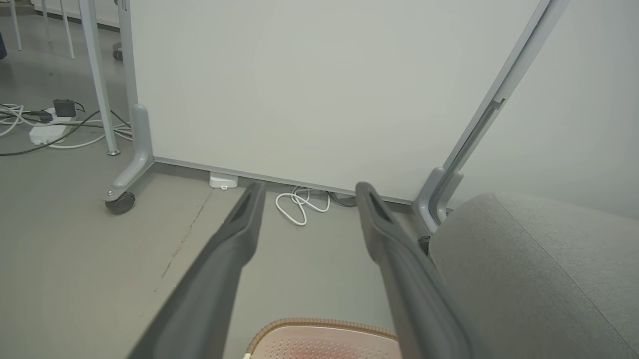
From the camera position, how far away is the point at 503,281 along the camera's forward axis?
429 mm

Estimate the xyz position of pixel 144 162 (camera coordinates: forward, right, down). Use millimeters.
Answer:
(714, -522, -30)

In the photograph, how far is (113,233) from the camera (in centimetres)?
58.5

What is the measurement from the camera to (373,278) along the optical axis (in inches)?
26.44

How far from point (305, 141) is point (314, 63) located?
22.5cm

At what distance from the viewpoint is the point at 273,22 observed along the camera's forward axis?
56.9 centimetres

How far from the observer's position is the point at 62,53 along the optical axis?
4.802 ft

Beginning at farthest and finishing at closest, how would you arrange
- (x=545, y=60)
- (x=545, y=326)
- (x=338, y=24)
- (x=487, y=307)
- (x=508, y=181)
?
1. (x=508, y=181)
2. (x=545, y=60)
3. (x=338, y=24)
4. (x=487, y=307)
5. (x=545, y=326)

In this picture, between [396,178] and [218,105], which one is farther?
[396,178]

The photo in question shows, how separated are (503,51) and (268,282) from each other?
0.848m

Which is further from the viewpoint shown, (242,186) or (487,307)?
(242,186)

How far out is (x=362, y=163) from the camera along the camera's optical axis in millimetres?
801

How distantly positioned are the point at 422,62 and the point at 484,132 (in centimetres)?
32.3

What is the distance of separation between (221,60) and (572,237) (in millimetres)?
828

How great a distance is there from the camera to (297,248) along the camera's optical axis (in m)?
0.694

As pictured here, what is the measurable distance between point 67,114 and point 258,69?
862mm

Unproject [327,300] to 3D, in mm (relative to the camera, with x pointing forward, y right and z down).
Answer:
(588, 20, 311)

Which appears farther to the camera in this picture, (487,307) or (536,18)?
(536,18)

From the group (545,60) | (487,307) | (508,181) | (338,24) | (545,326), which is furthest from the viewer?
(508,181)

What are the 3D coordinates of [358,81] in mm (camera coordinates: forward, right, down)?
(655, 104, -245)

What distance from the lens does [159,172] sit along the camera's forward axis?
0.806m

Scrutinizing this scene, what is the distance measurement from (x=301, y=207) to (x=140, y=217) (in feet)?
1.519

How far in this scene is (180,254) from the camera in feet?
1.934
